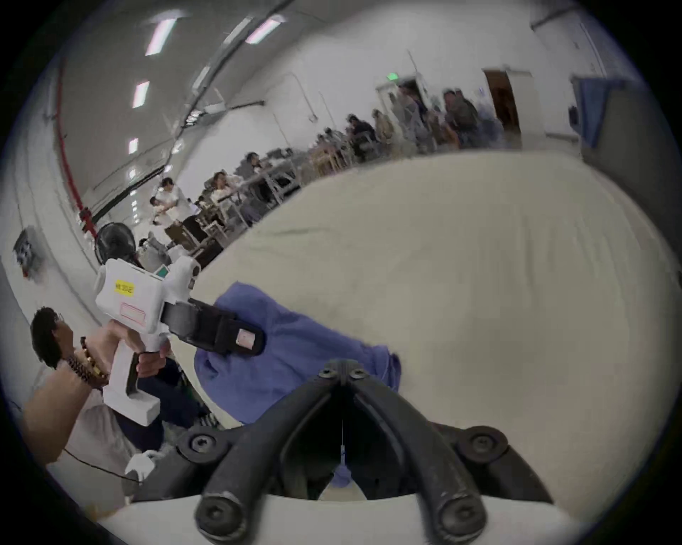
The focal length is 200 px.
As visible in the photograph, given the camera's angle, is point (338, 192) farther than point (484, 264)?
Yes

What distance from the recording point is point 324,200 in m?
0.95

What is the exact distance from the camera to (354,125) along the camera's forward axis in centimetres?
389.4

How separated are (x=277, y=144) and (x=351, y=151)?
513.0 centimetres

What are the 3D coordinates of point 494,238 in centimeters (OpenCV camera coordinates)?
(32.7, -7.2, 34.7)

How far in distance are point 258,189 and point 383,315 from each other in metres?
3.09

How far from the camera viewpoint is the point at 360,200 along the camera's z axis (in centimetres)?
77.4

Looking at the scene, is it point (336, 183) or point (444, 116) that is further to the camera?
point (444, 116)

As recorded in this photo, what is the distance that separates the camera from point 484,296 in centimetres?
26.7

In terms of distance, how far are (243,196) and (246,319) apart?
2.66 metres

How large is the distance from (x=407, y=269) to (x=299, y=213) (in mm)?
708

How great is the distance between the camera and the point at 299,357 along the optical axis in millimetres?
210

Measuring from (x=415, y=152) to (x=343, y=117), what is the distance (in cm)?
411.6

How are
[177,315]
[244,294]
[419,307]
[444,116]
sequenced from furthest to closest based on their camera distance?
[444,116]
[419,307]
[244,294]
[177,315]

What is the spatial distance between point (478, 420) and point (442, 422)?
0.138ft

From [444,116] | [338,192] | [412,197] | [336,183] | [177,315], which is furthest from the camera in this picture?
[444,116]

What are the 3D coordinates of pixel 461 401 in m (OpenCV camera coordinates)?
(0.138, 0.148, 0.174)

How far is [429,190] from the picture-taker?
2.105 ft

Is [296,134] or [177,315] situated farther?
[296,134]

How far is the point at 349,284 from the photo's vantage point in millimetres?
407

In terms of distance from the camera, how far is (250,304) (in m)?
0.25

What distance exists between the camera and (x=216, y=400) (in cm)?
18.1

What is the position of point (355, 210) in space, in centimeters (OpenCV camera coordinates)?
(5.2, -22.4, 70.5)
